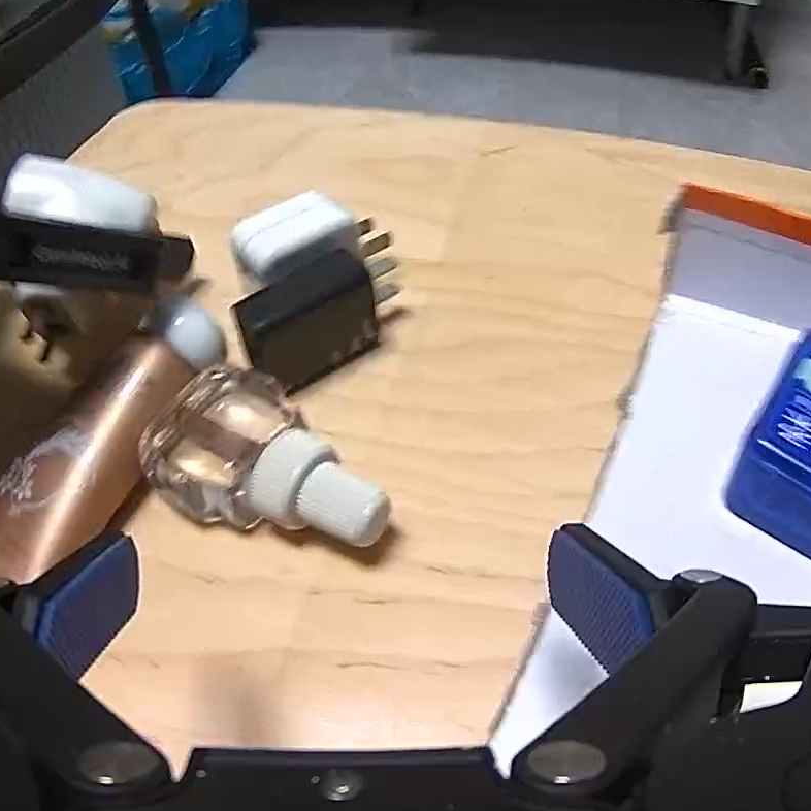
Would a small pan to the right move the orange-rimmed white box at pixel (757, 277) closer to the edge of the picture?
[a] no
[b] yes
[a] no
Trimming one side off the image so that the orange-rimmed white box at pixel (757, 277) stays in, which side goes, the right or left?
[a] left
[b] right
[a] left
